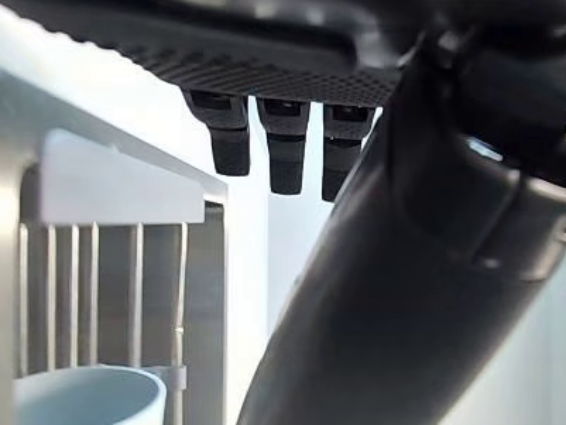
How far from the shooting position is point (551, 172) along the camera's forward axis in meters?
0.06

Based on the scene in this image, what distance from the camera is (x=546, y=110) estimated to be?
52 millimetres

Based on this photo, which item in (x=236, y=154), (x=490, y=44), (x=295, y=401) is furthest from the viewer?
(x=236, y=154)

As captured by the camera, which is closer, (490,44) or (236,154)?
(490,44)

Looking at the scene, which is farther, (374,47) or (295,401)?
(295,401)

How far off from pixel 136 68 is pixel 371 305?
11.76 inches

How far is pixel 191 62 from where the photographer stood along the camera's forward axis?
2.76 inches

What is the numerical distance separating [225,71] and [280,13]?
25 millimetres

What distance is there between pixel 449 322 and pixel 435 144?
2.6 centimetres

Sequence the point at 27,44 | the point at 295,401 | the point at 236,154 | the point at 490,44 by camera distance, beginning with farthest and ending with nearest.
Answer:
the point at 27,44, the point at 236,154, the point at 295,401, the point at 490,44

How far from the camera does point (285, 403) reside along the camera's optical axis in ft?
0.25

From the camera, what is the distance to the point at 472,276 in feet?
0.18

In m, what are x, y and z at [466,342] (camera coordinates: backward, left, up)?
(-0.061, -0.027, -0.020)

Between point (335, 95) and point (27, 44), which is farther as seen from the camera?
point (27, 44)

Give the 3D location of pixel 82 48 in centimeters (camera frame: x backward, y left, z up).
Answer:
(-24.6, 10.4, 8.7)

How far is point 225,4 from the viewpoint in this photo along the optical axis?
0.169ft

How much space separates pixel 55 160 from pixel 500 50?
0.19m

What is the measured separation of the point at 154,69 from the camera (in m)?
0.08

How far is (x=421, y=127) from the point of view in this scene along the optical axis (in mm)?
54

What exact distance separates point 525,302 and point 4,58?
20.3 cm

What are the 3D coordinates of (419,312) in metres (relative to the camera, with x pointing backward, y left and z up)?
(-0.060, -0.020, -0.015)

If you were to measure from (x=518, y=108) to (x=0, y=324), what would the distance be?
0.18 m

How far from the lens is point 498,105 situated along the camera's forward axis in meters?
0.05
